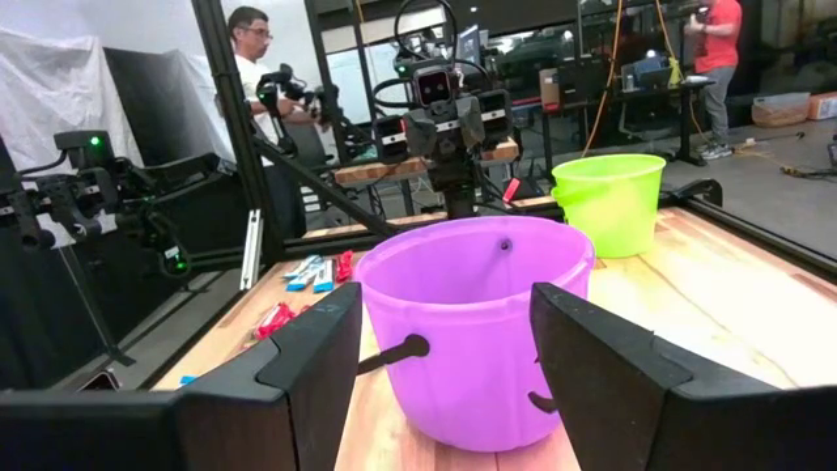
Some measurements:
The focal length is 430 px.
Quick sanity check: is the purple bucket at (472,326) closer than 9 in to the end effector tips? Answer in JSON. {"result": true}
